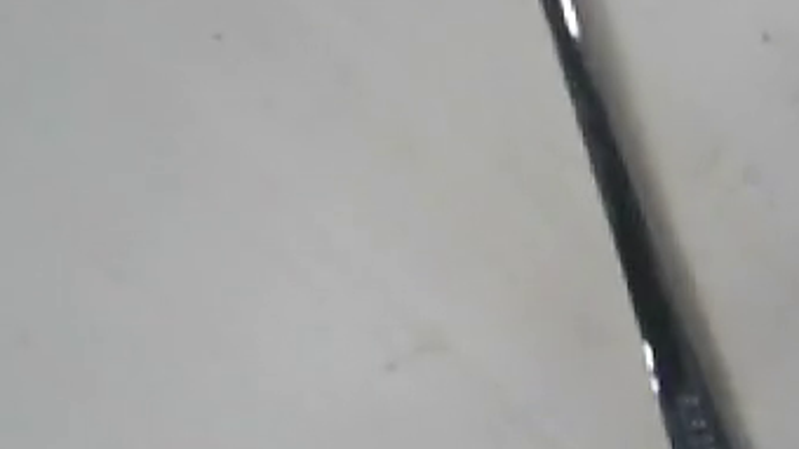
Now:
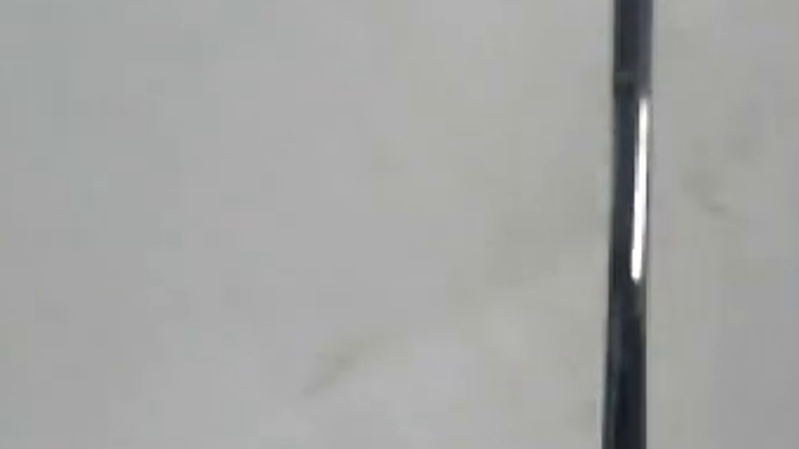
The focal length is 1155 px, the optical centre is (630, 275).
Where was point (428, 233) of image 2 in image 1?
[560, 410]
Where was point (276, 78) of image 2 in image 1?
[283, 243]
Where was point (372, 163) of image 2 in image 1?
[455, 331]
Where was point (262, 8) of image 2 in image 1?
[233, 146]
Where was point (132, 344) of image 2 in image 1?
out of view
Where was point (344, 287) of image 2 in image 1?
out of view
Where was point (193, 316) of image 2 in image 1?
out of view
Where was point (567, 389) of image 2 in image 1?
out of view
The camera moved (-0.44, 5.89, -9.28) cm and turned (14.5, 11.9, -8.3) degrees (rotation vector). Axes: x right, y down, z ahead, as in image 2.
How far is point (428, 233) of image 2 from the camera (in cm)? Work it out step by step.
Match in image 1: (560, 410)
Lens distortion: small
With the camera's turn undone = (560, 410) rotated by (-14.5, -11.9, 8.3) degrees = (255, 702)
Shift in y = 702 − 233 = 469 px
Pixels from centre = 702 − 275 = 427 px
Depth = (focal length × move down − pixels from centre × move ahead) ÷ shift = (1155 × 5.89 − 427 × (-9.28)) ÷ 469 = (6802.95 − (-3962.56)) ÷ 469 = 10765.51 ÷ 469 = 23.0 cm
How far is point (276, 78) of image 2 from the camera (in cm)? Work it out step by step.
Match in image 1: (283, 243)
Lens distortion: small
With the camera's turn undone = (283, 243) rotated by (-14.5, -11.9, 8.3) degrees = (-24, 475)
Shift in y = 475 − 78 = 397 px
Pixels from centre = 475 − 275 = 200 px
Depth = (focal length × move down − pixels from centre × move ahead) ÷ shift = (1155 × 5.89 − 200 × (-9.28)) ÷ 397 = (6802.95 − (-1856)) ÷ 397 = 8658.95 ÷ 397 = 21.8 cm
